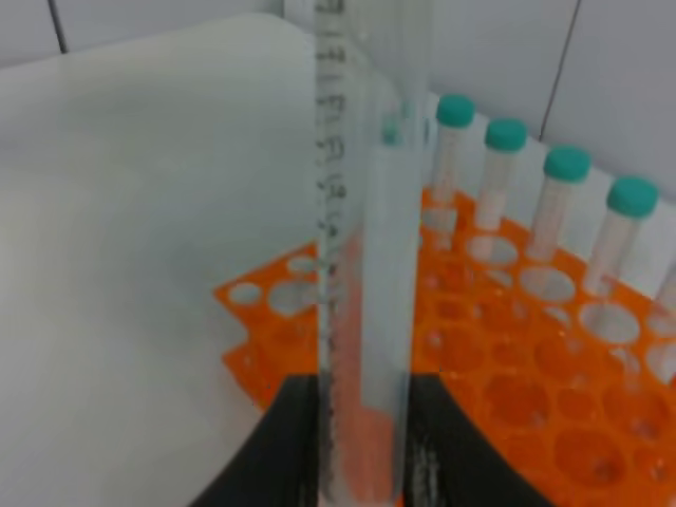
Input: In this photo, does the spot at pixel 248,430 lie less than 700 mm from the point the shot was taken from? Yes or no?
Output: Yes
Input: What's the camera depth reading for the spot at pixel 96,486, in millimeters?
Output: About 293 mm from the camera.
Input: please estimate depth for the spot at pixel 440,337
I need it in millimeters.
Output: Its depth is about 316 mm.
Input: Work out how far the spot at pixel 101,216 is from the camera's viewpoint. I need it in millimeters.
Output: Roughly 451 mm.
Input: What's farther from the viewpoint: the spot at pixel 488,183 or the spot at pixel 498,376?
Output: Probably the spot at pixel 488,183.
Input: How far apart, point to point, are the spot at pixel 101,216 and the spot at pixel 248,430, in millimeters?
Output: About 214 mm.
Input: For this image, determine the depth of the spot at pixel 541,308. I need it in millimeters.
Output: Estimated at 327 mm.
